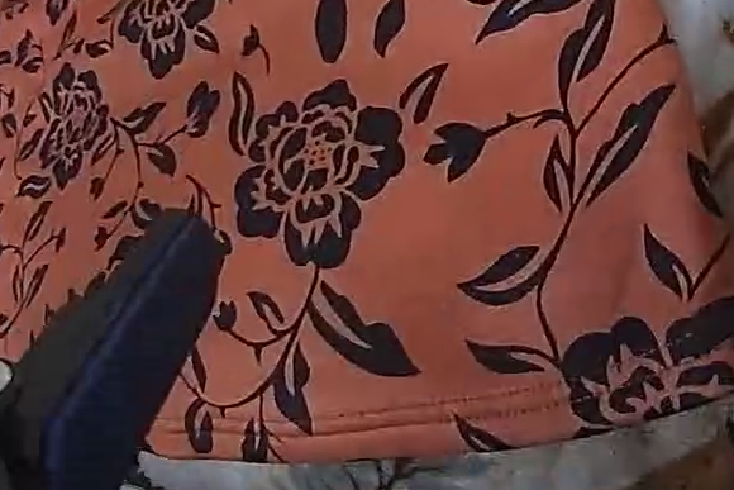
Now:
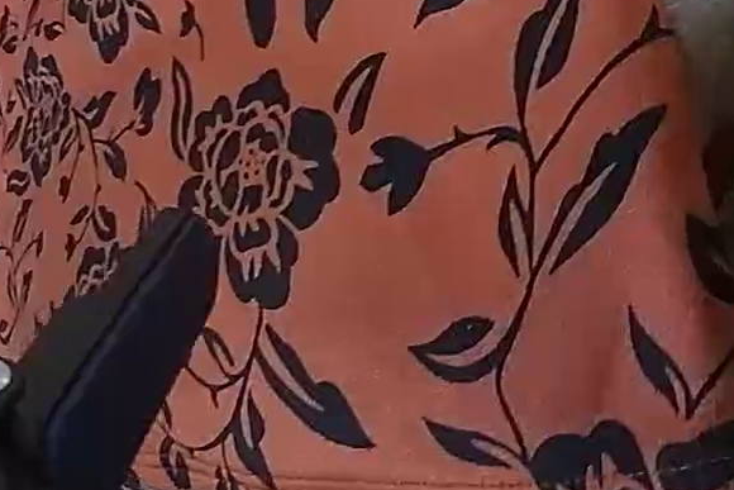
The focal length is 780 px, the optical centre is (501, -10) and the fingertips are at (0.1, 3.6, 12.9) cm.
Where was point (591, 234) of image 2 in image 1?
[618, 175]
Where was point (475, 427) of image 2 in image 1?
[513, 341]
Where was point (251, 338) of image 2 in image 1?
[304, 296]
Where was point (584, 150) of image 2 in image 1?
[613, 117]
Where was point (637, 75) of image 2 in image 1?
[653, 66]
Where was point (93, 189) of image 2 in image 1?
[133, 186]
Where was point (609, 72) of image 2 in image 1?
[633, 65]
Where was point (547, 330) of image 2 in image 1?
[581, 250]
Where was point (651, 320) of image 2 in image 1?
[660, 231]
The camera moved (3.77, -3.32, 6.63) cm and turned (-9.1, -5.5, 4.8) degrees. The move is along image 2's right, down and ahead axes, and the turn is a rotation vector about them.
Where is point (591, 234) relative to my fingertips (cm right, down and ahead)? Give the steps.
Same point in image 1: (618, 175)
Lens distortion: small
Corrected for the turn = (618, 175) rotated by (9.1, 5.5, -4.8) degrees = (702, 37)
Parallax in y = 37 − 234 = -197 px
Pixels from centre = 37 − (-10) = 47 px
Depth = (focal length × move down − pixels from centre × move ahead) ÷ parallax = (780 × (-3.32) − 47 × 6.63) ÷ (-197) = (-2589.6 − 311.61) ÷ (-197) = -2901.21 ÷ (-197) = 14.7 cm
Right of the camera ≈ 1.8 cm
Down from the camera ≈ 4.8 cm
Offset = (right, down, depth) − fingertips = (1.8, 4.8, 14.7) − (0.1, 3.6, 12.9) = (1.7, 1.2, 1.8) cm
Would the fingertips close on that exact spot? maybe
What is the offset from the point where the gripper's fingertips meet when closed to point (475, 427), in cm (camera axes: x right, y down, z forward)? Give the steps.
Same point in image 1: (513, 341)
Lens distortion: too large to triangulate
Depth ≈ 15.7 cm
Right of the camera ≈ -0.6 cm
Down from the camera ≈ 9.9 cm
Offset = (right, down, depth) − fingertips = (-0.6, 9.9, 15.7) − (0.1, 3.6, 12.9) = (-0.7, 6.3, 2.8) cm
Would the fingertips close on that exact spot? no
